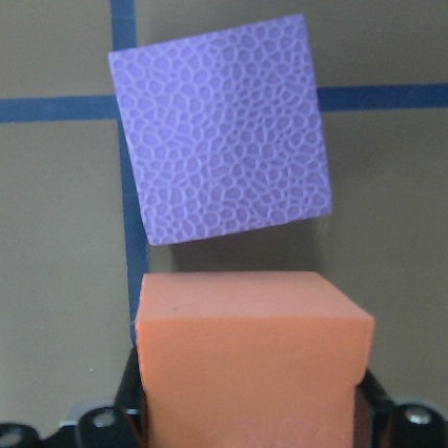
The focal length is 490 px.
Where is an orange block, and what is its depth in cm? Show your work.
Position in the image: (255, 357)
Edges: (144, 388), (354, 388)
Span in pixels = 354 - 144 = 210 px
Actual span ~ 5.4 cm
Distance = focal length * actual span / span in pixels = 490 * 5.4 / 210 = 12.6 cm
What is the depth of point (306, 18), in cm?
19.8
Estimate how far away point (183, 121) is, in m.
0.143
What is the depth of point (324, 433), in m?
0.128
